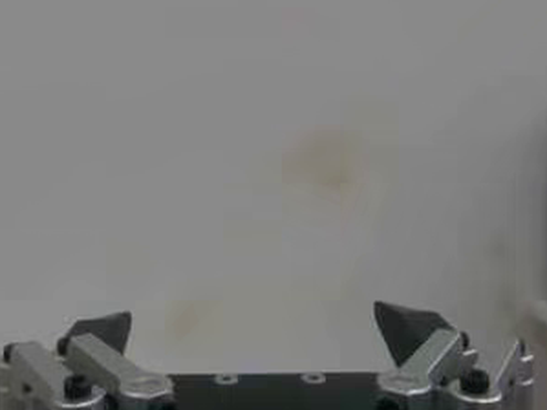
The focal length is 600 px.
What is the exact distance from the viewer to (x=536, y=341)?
2.380 feet

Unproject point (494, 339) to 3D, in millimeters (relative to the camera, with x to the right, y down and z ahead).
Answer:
(253, 154, 719)

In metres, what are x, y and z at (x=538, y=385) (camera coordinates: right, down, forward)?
(0.305, 0.208, 0.729)

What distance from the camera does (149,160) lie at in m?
0.645

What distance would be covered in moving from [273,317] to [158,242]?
153 mm

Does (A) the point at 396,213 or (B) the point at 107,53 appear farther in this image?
(A) the point at 396,213

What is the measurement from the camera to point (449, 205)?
69.7 centimetres

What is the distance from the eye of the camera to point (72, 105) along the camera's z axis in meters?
0.628

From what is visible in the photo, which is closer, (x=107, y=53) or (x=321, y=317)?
(x=107, y=53)

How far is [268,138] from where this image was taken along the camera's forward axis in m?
0.661

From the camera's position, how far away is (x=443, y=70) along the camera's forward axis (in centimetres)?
68.1

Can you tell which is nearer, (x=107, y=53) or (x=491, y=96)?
(x=107, y=53)

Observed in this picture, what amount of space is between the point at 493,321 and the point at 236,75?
40.4 centimetres

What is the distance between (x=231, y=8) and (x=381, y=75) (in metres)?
0.181

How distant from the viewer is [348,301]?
691 millimetres

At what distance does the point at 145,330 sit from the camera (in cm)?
66.4

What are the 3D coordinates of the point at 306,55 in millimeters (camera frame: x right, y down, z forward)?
(35, -163, 657)

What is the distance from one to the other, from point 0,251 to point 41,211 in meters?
0.062

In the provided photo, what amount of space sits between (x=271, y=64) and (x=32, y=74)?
0.257 meters

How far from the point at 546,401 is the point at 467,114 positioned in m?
0.346

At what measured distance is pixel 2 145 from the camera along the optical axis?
62.2 centimetres
